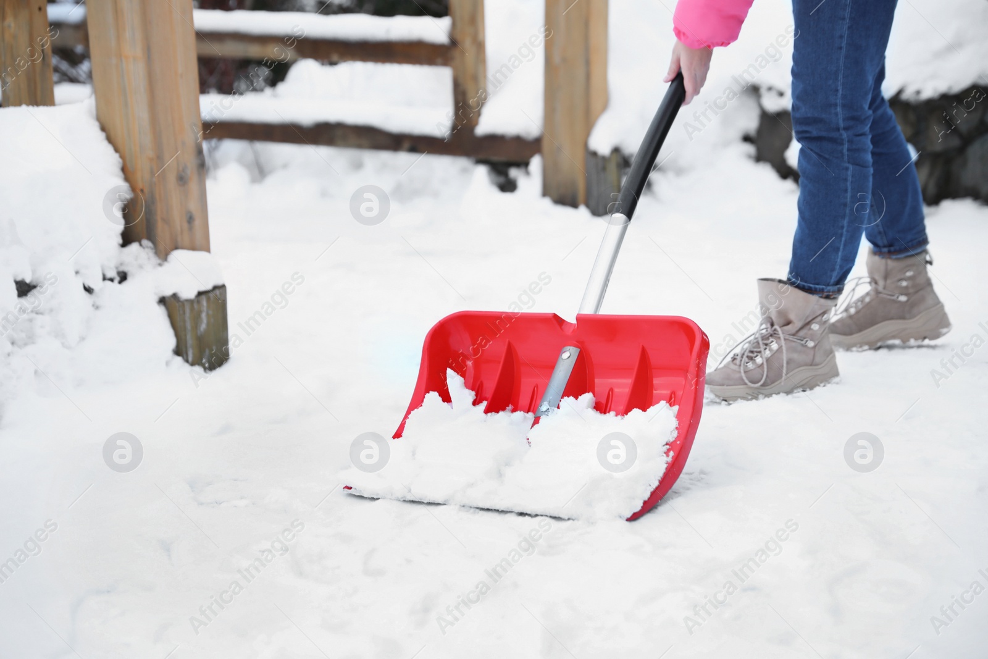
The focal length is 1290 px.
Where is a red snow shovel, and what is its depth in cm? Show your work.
Position in the image: (584, 343)
Edges: (394, 434), (686, 319)
Span in pixels = √((686 − 394)² + (434 − 319)²) = 314 px
Actual span ≈ 45.2 cm
Distance from the camera = focal length × actual span / span in pixels = 1290 × 45.2 / 314 = 185.7 cm
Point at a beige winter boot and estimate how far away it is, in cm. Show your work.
Position in the image: (780, 347)
Edges: (727, 399), (827, 299)
Span in pixels = √((827 − 727)² + (399 − 299)²) = 141 px
Actual span ≈ 22.8 cm
Distance from the camera = focal length × actual span / span in pixels = 1290 × 22.8 / 141 = 208.6 cm
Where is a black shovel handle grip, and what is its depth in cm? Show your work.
Position in the image: (650, 148)
Edges: (622, 214), (682, 73)
Span in pixels = √((682 − 622)² + (214 − 73)²) = 153 px
Actual span ≈ 23.3 cm
Distance from the camera = focal length × actual span / span in pixels = 1290 × 23.3 / 153 = 196.5 cm
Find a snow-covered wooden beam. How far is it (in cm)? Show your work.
Position in the image: (304, 36)
Edges: (4, 0), (482, 44)
Span in pixels = √((482 − 4)² + (44 − 0)²) = 480 px
Actual span ≈ 141.5 cm
Distance from the camera = focal length × actual span / span in pixels = 1290 × 141.5 / 480 = 380.3 cm
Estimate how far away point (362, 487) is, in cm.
175.5
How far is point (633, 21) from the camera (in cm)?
367.9
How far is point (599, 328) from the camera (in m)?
1.84
